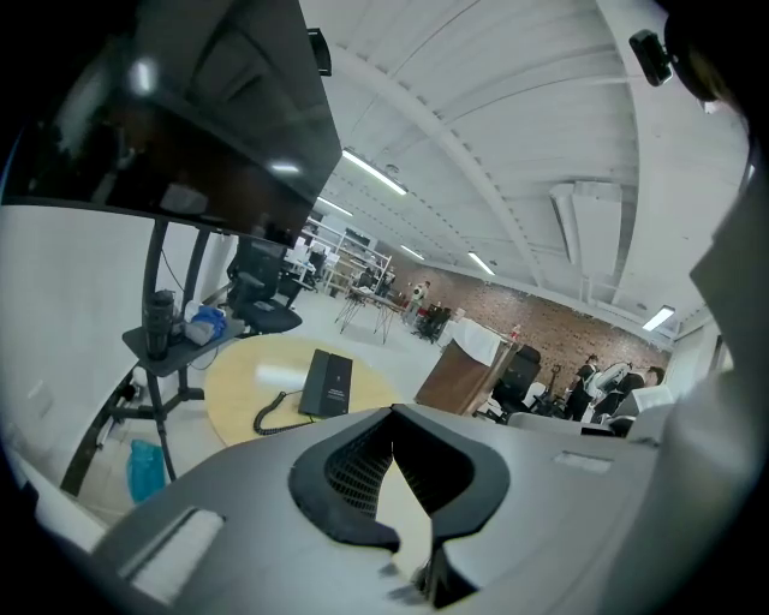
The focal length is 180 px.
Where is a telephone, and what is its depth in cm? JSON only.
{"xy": [326, 384], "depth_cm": 41.0}
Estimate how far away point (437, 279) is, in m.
5.215
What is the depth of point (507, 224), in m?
2.192
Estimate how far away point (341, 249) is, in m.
4.358
